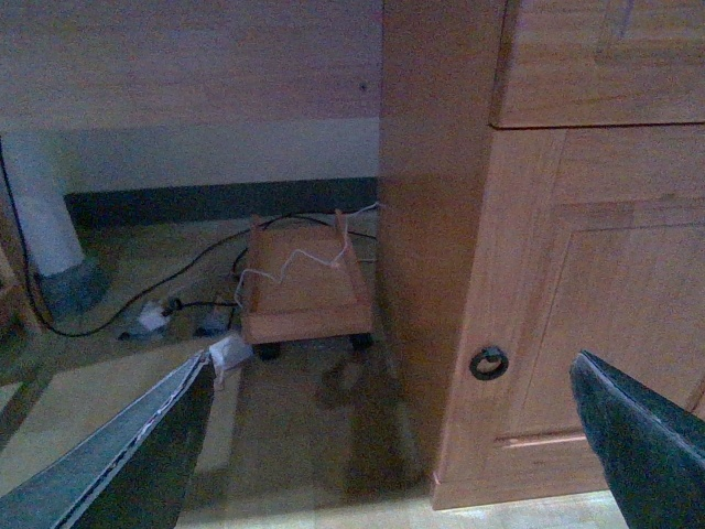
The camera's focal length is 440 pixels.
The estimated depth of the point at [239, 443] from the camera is 727 mm.
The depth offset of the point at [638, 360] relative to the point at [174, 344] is -466 mm.
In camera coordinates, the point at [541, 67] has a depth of 308 mm.
